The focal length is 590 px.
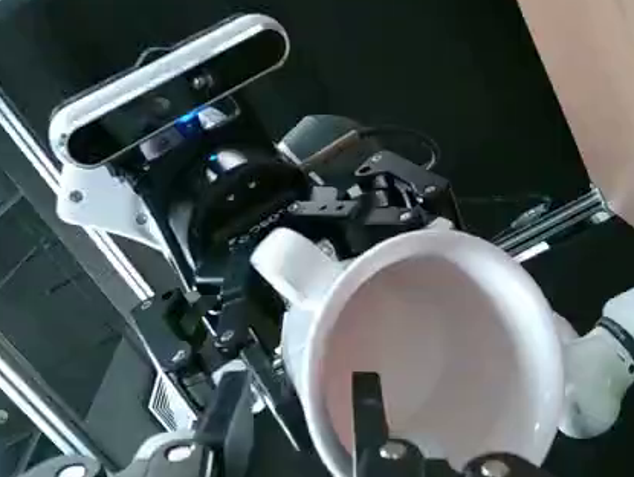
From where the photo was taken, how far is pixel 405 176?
27.2 cm

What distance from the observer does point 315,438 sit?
6.03 inches

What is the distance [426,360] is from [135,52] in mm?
1334

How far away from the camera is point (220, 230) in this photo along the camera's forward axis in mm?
256

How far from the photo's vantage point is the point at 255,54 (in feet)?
0.771

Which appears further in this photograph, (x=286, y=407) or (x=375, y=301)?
(x=286, y=407)

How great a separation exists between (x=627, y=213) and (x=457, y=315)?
4.429 ft

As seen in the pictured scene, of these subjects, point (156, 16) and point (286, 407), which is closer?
point (286, 407)

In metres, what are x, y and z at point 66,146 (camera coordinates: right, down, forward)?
(-0.095, -0.035, 0.225)

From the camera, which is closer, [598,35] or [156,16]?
[598,35]

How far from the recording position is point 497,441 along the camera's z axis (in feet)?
0.561

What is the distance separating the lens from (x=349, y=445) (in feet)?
0.542

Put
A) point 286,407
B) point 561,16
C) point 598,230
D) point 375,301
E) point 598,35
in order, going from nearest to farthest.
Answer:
1. point 375,301
2. point 286,407
3. point 598,35
4. point 561,16
5. point 598,230

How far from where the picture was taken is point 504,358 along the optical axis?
0.174m

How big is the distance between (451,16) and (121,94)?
4.136 feet

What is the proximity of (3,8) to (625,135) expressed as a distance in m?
1.360

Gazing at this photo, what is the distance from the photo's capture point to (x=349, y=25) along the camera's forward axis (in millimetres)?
1338

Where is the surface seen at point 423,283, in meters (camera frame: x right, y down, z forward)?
(0.033, 0.013, 0.181)

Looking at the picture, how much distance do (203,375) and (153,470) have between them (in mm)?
140

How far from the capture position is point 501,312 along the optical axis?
0.172 m

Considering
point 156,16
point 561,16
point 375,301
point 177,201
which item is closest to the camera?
point 375,301

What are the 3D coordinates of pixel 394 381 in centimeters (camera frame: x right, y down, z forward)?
(2.5, 4.5, 19.1)

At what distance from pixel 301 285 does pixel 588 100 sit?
121.8cm
